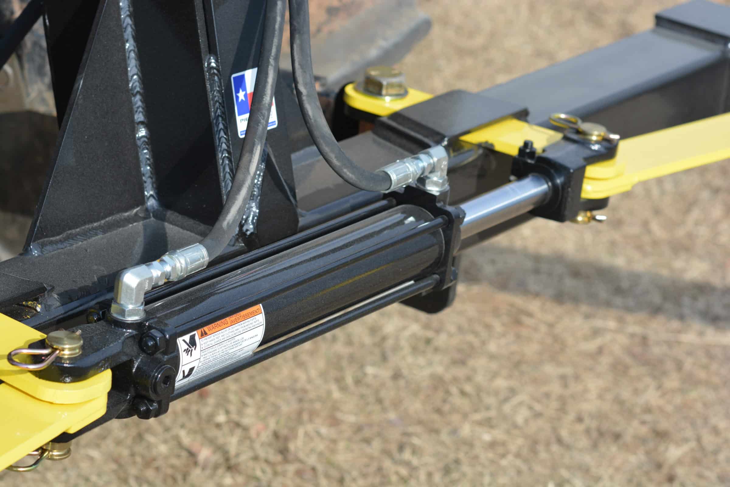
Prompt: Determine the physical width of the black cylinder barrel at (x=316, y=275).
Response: 6.0 cm

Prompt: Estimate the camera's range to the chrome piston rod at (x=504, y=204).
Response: 124.4 cm

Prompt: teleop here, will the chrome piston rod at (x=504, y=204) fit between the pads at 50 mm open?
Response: yes

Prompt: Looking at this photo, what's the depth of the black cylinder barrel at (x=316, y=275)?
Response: 106.5 cm

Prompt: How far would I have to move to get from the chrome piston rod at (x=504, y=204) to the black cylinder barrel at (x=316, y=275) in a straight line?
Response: 25.5 cm

